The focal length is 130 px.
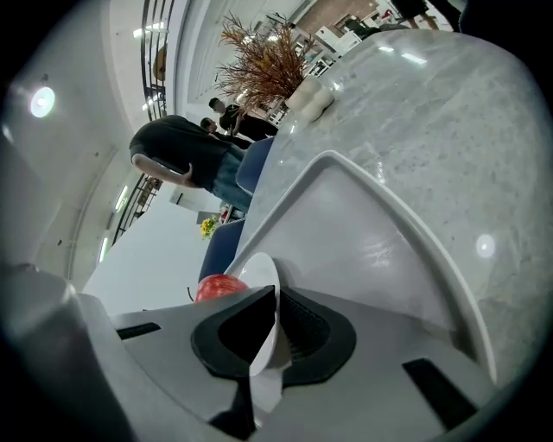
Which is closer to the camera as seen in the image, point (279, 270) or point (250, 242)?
point (279, 270)

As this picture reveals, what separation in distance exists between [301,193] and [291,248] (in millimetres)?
70

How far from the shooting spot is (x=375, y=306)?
0.061 m

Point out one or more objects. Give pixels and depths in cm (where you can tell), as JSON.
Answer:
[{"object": "tray", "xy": [371, 233], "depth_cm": 7.9}, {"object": "apple", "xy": [220, 285]}, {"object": "plate", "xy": [263, 276]}]

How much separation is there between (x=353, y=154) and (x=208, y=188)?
80.4 centimetres

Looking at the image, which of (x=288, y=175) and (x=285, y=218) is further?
(x=288, y=175)

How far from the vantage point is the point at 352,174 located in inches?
3.98

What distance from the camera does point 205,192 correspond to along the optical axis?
12.555 feet

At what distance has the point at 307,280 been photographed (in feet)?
0.382

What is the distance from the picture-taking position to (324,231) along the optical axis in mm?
118

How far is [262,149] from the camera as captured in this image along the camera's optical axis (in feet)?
1.879

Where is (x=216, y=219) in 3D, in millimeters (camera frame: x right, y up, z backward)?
(-528, 39, -1072)

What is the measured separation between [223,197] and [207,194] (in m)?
3.685

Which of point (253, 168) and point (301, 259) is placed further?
point (253, 168)

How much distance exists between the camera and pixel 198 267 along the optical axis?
2268 mm

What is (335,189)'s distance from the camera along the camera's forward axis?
0.120 metres

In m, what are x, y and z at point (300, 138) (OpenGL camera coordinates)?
(0.058, 0.216, -0.292)

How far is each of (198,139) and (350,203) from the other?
2.854 feet
